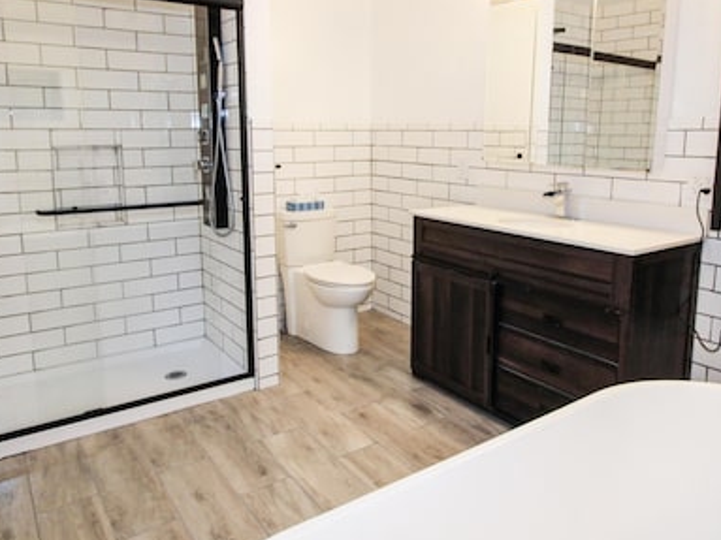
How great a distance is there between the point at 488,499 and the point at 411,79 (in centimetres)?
283

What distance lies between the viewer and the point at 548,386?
7.96 feet

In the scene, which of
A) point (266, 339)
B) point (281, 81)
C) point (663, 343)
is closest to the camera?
point (663, 343)

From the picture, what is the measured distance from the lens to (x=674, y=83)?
7.57ft

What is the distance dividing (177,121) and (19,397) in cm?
156

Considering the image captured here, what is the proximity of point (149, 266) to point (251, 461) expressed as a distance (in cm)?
141

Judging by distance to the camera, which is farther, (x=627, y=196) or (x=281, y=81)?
(x=281, y=81)

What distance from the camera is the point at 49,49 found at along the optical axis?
2.85m

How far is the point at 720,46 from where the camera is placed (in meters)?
2.15

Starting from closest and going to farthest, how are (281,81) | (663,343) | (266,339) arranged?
(663,343)
(266,339)
(281,81)

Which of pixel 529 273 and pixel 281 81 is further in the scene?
pixel 281 81

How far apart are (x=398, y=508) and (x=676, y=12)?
85.2 inches

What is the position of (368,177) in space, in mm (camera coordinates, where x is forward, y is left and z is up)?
(4100, -55, 647)

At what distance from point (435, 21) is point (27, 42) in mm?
2143

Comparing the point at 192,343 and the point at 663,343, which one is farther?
the point at 192,343

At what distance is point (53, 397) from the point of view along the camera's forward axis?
9.10 feet

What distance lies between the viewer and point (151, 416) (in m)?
2.79

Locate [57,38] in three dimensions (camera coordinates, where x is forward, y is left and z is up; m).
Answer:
(2.86, 1.47, 1.13)

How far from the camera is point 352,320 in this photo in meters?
3.47

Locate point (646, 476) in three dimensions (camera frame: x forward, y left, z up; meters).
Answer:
(1.65, -0.78, -0.56)

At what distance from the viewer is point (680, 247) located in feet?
7.31

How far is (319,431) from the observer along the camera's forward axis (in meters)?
2.65

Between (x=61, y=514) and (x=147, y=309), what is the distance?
54.9 inches
